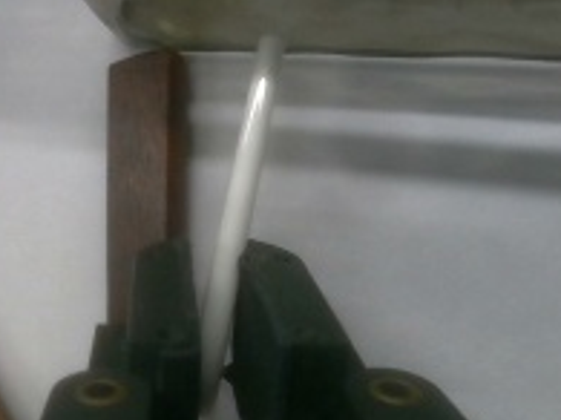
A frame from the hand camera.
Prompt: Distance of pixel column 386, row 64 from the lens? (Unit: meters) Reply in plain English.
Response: The depth of pixel column 386, row 64 is 0.124 m.

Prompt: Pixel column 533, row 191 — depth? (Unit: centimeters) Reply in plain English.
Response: Pixel column 533, row 191 has a depth from the camera of 11.3 cm.

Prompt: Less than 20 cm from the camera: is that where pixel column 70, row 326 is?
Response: Yes

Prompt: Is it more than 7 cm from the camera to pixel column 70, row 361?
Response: Yes

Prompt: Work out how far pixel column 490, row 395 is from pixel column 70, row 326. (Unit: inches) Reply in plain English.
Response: Going straight from pixel column 490, row 395 to pixel column 70, row 326 covers 3.1 in.

